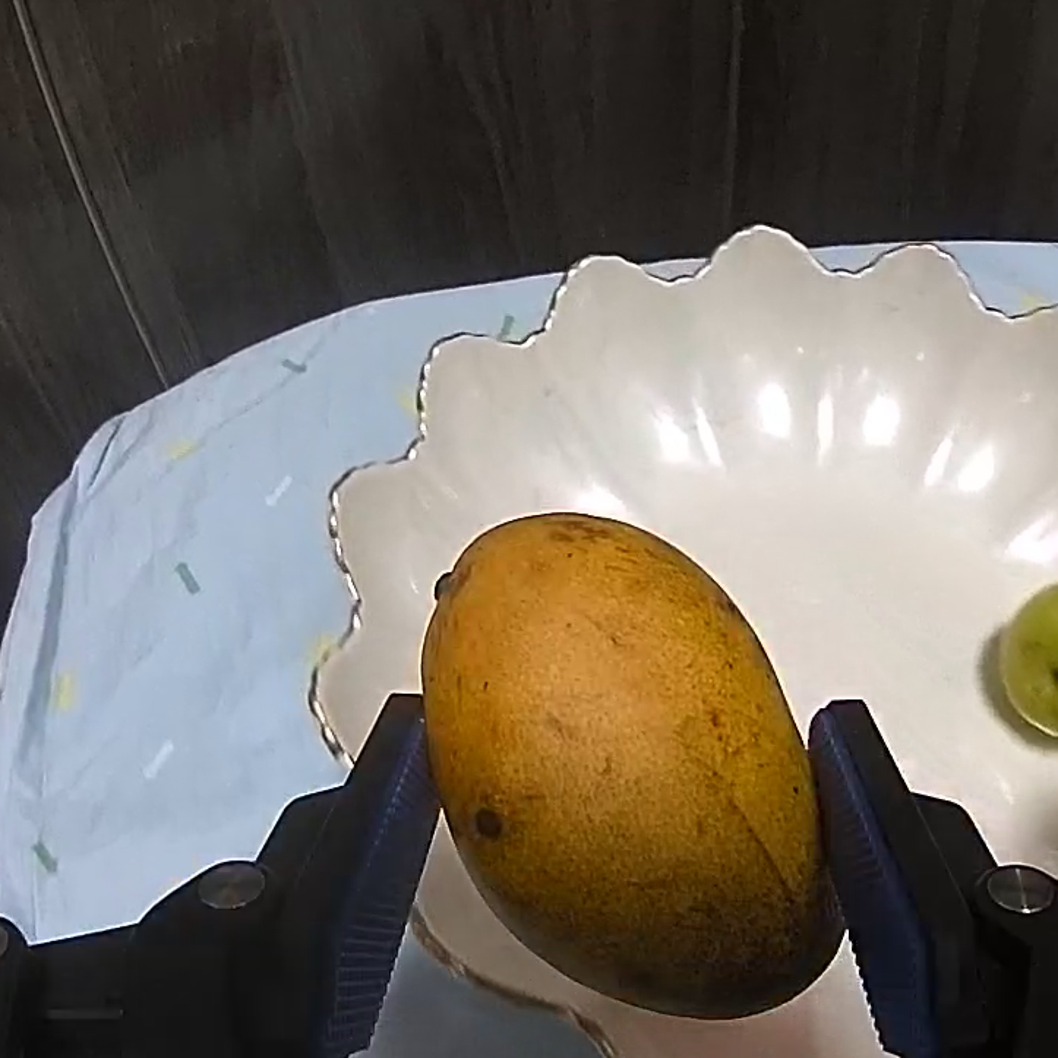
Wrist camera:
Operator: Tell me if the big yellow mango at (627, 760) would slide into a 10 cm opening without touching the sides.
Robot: Yes
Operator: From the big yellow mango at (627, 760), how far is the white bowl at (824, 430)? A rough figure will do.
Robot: 24 cm
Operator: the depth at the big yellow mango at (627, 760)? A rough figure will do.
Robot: 10 cm
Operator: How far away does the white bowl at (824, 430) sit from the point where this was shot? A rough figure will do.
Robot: 32 cm
